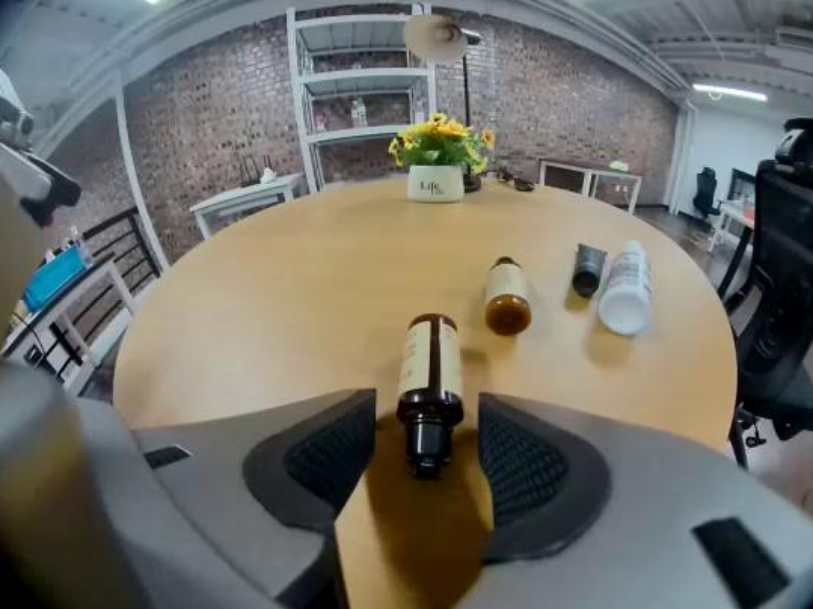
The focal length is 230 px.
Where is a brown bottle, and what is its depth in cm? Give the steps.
Position in the image: (432, 382)
Edges: (398, 396), (462, 396)
Apparent span = 462 - 398 = 64 px
Actual span ≈ 2.8 cm
Distance = focal length × actual span / apparent span = 230 × 2.8 / 64 = 10.1 cm
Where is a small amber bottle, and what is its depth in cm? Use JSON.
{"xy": [509, 299], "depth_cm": 14.2}
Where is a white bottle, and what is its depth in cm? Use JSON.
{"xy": [628, 290], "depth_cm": 13.1}
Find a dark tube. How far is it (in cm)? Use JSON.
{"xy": [589, 270], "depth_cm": 17.1}
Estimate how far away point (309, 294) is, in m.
0.210
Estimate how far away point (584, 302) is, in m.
0.176
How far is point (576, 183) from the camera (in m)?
2.831
